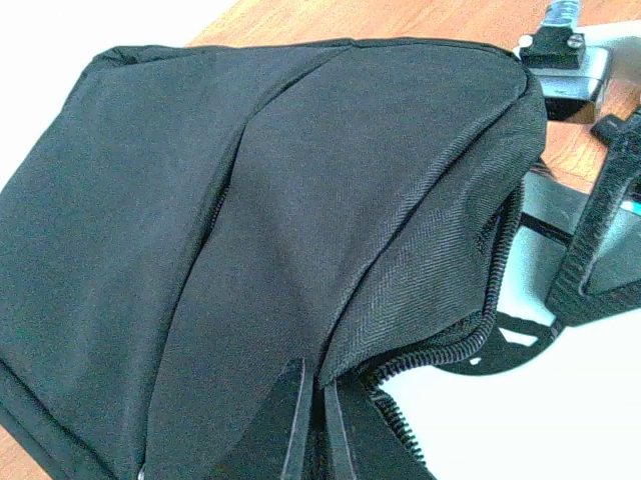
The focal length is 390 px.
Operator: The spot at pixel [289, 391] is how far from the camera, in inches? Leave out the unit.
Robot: 3.0
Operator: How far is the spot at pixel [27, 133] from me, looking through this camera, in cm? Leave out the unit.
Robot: 41.9
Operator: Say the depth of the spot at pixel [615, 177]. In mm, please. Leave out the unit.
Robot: 148
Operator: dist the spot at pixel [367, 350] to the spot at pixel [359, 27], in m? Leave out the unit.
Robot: 0.436
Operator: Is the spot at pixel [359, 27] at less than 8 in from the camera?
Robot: No
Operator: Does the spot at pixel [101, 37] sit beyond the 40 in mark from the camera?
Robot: No
